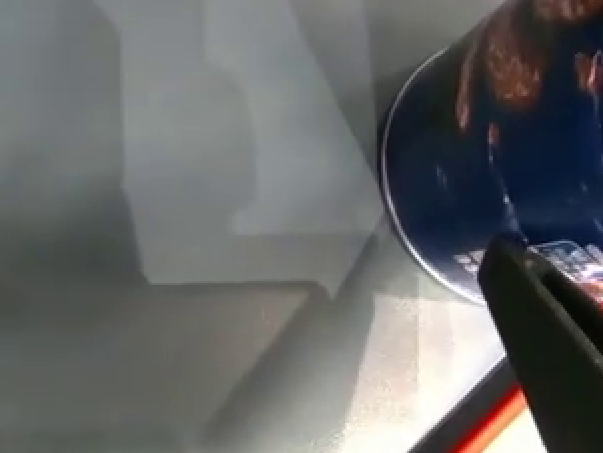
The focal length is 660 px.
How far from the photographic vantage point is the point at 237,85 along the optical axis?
16.0 centimetres

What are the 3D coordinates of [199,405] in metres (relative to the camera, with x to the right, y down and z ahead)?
(-0.023, 0.040, 0.143)

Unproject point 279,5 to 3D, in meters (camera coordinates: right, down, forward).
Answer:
(-0.006, -0.053, 0.167)

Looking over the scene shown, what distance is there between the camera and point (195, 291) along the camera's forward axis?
148 mm

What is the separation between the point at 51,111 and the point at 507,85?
9.5 centimetres

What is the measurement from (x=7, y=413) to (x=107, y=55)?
0.09 m

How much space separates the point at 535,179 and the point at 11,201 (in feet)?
0.35

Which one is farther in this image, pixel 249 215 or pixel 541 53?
pixel 249 215

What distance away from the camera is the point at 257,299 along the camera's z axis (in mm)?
152

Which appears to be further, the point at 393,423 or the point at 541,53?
the point at 393,423

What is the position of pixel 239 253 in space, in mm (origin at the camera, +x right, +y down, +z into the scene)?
(-15, 6, 153)

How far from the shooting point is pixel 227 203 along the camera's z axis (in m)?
0.15

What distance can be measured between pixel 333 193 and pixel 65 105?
66 millimetres

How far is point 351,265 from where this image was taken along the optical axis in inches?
6.29

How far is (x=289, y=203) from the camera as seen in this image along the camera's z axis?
0.16 meters

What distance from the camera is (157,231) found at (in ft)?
0.49

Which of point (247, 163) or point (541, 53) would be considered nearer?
point (541, 53)

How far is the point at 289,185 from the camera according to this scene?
0.16m

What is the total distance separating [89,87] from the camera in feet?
0.49

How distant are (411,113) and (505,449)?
8.3 cm

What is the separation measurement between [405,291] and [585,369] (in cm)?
6.4
